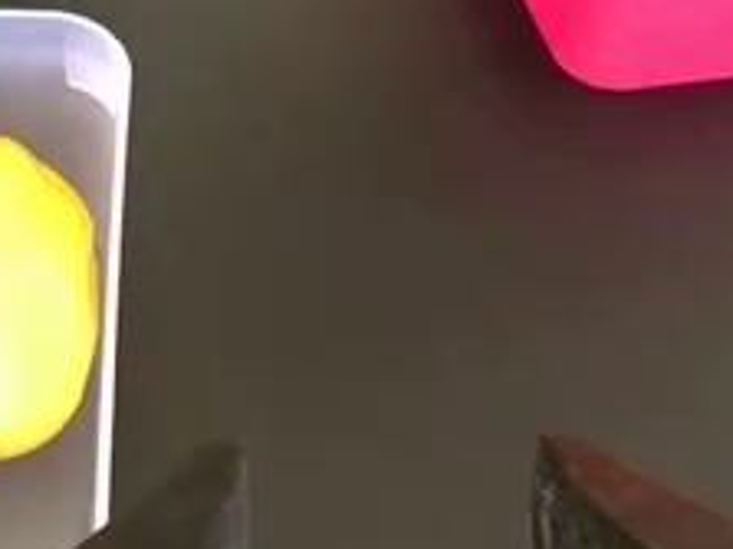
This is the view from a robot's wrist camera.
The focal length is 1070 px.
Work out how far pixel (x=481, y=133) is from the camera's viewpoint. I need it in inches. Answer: Around 13.2 inches.
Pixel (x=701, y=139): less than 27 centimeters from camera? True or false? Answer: False.
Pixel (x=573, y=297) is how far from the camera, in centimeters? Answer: Around 30.4 centimeters.
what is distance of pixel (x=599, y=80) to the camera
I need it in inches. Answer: Around 13.8 inches.
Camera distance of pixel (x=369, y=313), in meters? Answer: Around 0.290 meters.
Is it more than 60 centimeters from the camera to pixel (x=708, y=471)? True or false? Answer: False.
